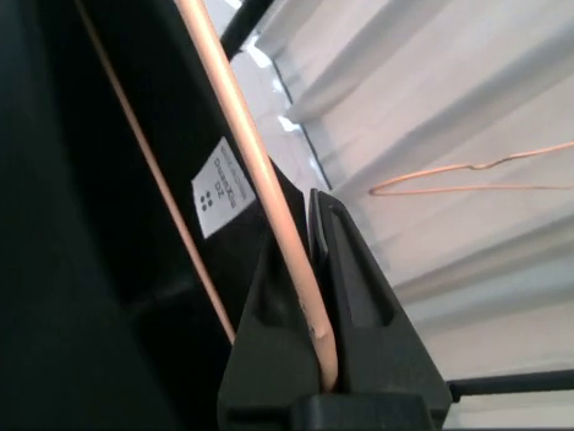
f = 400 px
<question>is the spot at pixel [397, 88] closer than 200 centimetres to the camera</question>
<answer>Yes</answer>
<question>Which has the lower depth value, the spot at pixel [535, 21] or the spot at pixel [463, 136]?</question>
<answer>The spot at pixel [535, 21]</answer>
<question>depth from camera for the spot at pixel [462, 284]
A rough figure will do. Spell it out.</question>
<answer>One hundred thirty centimetres</answer>
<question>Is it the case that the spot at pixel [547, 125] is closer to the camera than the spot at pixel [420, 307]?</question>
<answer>Yes</answer>
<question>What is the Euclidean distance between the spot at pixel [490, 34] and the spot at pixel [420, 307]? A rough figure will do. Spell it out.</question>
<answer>Eighty-seven centimetres</answer>
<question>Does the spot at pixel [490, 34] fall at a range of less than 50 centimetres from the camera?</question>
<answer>No</answer>
